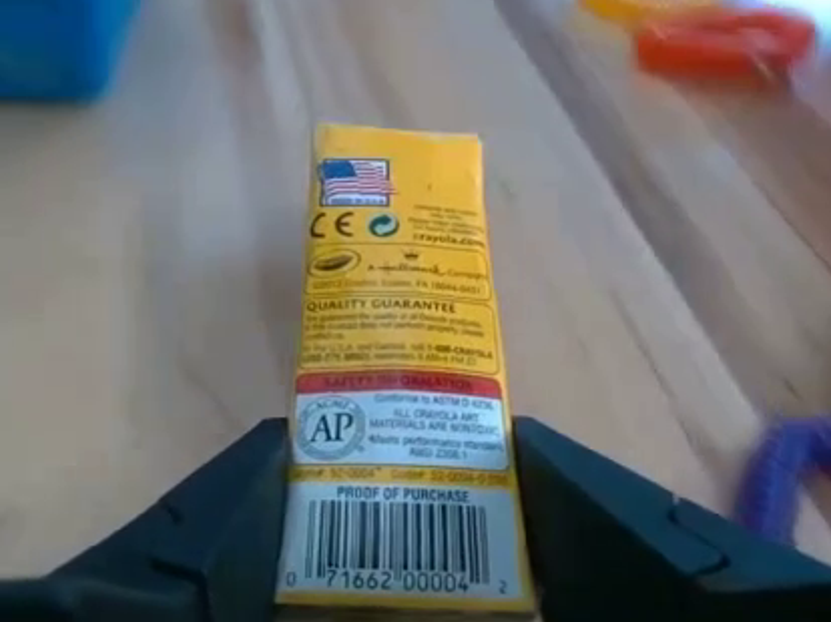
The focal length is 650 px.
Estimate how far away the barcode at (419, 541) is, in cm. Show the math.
Physical size ~ 2.5 cm
Opposite edges: (308, 539), (486, 543)
Size in pixels = sqrt((486 - 308)**2 + (543 - 539)**2) = 178 px
Depth = focal length * physical size / size in pixels = 650 * 2.5 / 178 = 9.1 cm
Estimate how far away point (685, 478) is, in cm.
12.5
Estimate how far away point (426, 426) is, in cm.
10.0
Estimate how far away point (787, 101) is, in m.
0.214
